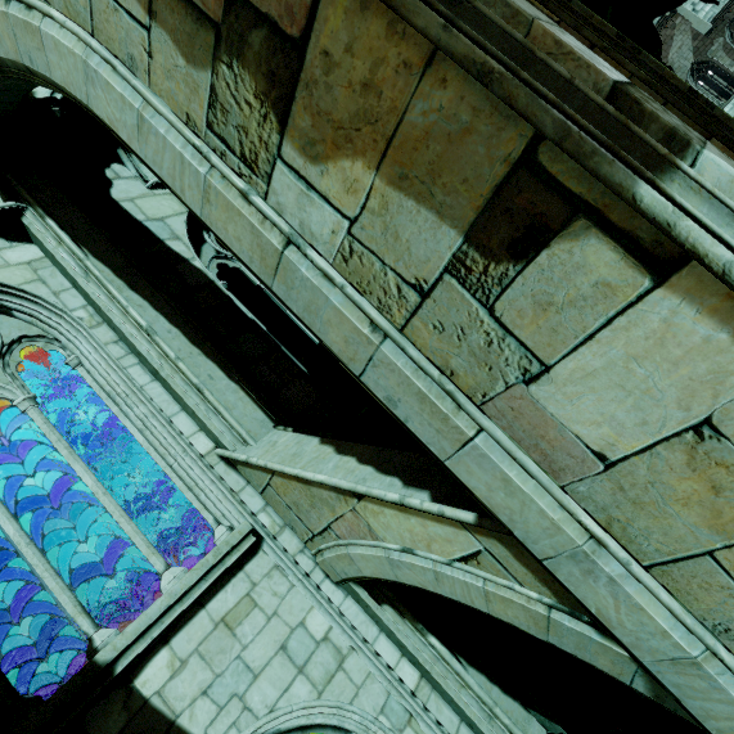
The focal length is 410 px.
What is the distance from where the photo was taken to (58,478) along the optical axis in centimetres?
1015

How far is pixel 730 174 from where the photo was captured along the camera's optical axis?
1.48 m

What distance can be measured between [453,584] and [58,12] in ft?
18.9

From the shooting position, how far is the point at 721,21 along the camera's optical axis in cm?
3026

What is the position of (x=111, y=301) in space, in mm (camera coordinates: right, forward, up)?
(-3651, 6021, 956)

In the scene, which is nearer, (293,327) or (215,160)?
(215,160)

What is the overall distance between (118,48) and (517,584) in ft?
16.7

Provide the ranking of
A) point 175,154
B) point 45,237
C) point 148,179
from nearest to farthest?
point 175,154 → point 45,237 → point 148,179

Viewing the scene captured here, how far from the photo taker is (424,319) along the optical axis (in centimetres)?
253

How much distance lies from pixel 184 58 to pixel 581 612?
15.5 feet

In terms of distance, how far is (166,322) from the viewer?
6048 millimetres

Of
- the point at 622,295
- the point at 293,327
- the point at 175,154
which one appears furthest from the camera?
the point at 293,327

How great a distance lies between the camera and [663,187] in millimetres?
1527

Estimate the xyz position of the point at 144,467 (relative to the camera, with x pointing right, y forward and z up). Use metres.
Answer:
(-5.50, 10.57, -2.46)

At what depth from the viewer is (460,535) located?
3.42 meters

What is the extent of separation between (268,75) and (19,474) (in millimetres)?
11363

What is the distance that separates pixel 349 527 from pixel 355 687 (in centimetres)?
214

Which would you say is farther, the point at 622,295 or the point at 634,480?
the point at 634,480

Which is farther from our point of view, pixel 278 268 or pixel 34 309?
pixel 34 309

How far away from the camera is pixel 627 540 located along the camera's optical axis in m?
2.40

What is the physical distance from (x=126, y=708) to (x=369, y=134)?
5.57 metres

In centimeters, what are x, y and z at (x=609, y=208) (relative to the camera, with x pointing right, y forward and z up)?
(102, 166, 67)

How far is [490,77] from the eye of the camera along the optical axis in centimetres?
163
